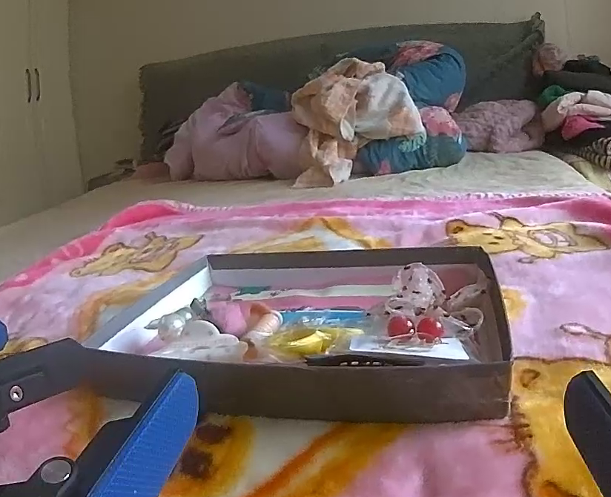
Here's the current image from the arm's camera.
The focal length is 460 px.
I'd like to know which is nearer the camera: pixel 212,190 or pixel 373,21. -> pixel 212,190
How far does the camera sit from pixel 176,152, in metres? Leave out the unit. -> 1.83
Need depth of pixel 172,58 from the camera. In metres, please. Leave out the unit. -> 2.50
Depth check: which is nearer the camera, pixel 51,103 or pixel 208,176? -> pixel 208,176
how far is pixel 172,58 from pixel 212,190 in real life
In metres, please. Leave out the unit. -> 1.53
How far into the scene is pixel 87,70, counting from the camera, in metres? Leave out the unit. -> 2.68
